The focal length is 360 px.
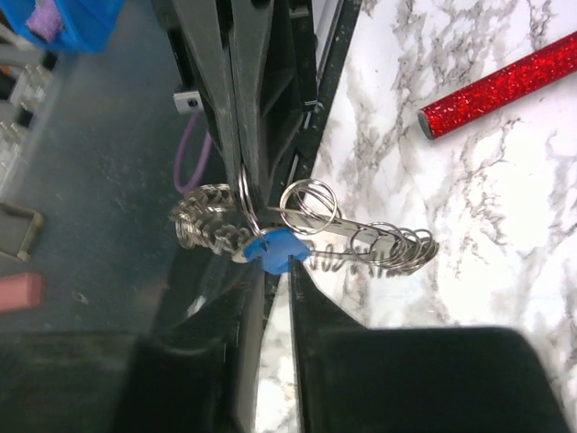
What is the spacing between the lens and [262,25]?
13.9 cm

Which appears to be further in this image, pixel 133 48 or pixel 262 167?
pixel 133 48

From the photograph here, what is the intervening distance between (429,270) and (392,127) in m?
0.180

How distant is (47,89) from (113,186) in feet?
0.906

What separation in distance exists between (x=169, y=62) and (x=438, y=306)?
1.757 ft

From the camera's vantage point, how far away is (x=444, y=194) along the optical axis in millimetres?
408

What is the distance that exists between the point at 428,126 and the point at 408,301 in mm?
195

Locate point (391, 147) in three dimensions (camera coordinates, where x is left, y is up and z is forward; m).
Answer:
(-0.126, 0.085, 0.440)

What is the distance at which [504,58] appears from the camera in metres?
0.426

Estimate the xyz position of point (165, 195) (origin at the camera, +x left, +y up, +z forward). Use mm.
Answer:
(177, 30, 521)

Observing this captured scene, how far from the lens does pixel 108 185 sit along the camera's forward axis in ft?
1.828

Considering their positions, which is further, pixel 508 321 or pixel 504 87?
pixel 504 87

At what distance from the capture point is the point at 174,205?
1.678ft

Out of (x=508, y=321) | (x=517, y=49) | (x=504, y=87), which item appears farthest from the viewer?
(x=517, y=49)

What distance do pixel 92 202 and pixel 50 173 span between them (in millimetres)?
114

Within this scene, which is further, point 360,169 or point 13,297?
point 13,297

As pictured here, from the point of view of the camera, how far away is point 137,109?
1.901 feet

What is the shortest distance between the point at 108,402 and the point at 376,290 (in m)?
0.395

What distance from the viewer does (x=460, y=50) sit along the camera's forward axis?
0.445 meters

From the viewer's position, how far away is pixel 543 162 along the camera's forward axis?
1.263 ft

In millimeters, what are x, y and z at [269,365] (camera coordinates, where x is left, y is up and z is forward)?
(22, -174, 418)

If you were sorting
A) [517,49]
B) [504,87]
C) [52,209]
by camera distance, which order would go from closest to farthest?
1. [504,87]
2. [517,49]
3. [52,209]

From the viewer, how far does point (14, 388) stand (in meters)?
0.031
